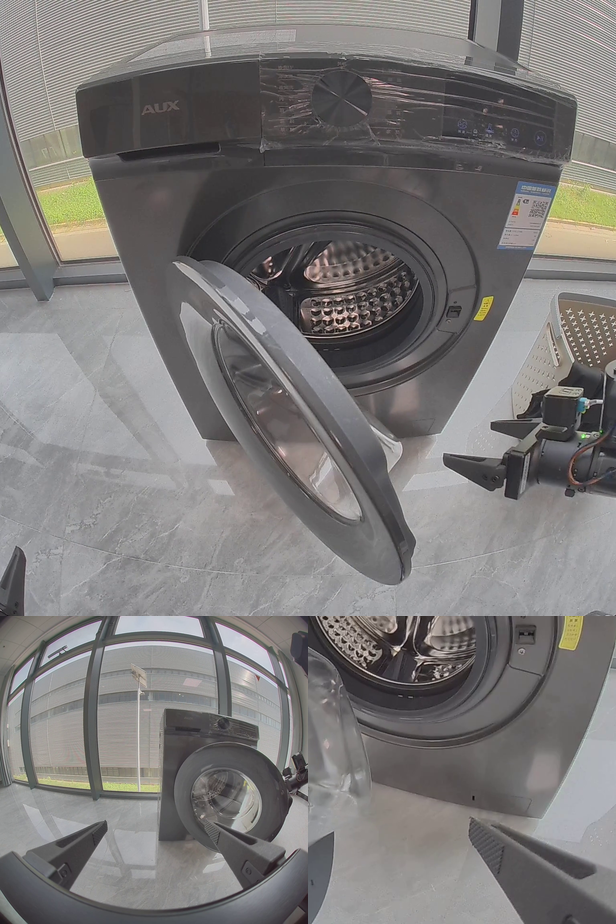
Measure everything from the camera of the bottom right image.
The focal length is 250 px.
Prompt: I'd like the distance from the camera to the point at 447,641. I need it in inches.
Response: 22.0 inches

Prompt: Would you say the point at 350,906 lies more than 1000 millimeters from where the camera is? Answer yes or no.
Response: No

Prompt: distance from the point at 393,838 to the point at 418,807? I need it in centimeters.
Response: 10.0 centimeters

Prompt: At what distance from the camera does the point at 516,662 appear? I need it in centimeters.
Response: 28.7 centimeters

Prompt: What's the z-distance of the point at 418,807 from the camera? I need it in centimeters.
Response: 66.2 centimeters

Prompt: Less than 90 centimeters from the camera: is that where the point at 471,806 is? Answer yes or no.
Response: Yes

